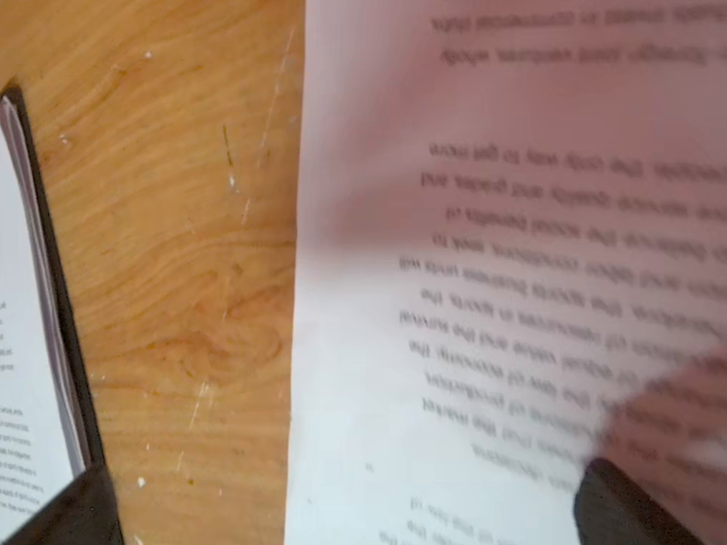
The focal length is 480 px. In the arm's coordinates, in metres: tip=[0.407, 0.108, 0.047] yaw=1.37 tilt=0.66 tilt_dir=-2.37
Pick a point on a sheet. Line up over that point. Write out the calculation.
Sheet: pixel (678, 157)
Where the gripper would land: (410, 414)
Offset right in the image ≈ 0.051 m
Offset up in the image ≈ 0.059 m
Image right, in the arm's axes = (cos(yaw), sin(yaw)) = (cos(1.37), sin(1.37)) = (0.199, 0.980)
Image up, in the arm's axes = (-sin(yaw), cos(yaw)) = (-0.980, 0.199)
Move = offset right × image right + offset up × image up = 0.051 × (0.199, 0.980) + 0.059 × (-0.980, 0.199) = (-0.048, 0.062) m
Goal = tip + move = (0.407, 0.108) + (-0.048, 0.062) = (0.359, 0.170) m
Length of the move = √((-0.048)² + 0.062²) = 0.078 m
Lined up already (within 0.02 m)? 0.078 ≥ 0.02, so no
